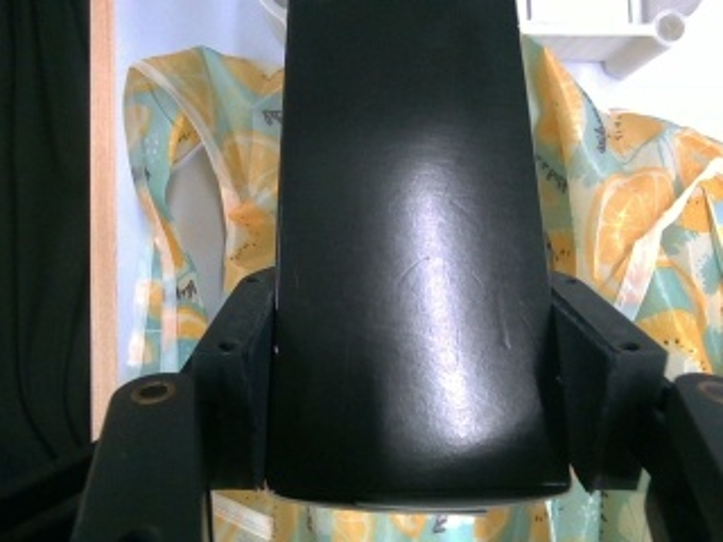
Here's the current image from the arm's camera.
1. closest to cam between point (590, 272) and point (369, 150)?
point (369, 150)
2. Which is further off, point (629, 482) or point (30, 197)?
It's point (30, 197).
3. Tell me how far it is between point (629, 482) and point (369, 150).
My estimate is 7.3 cm.
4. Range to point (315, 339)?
About 8.7 cm from the camera.
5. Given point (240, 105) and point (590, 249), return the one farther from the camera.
Point (240, 105) is farther.
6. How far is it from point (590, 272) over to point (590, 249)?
approx 0.8 cm
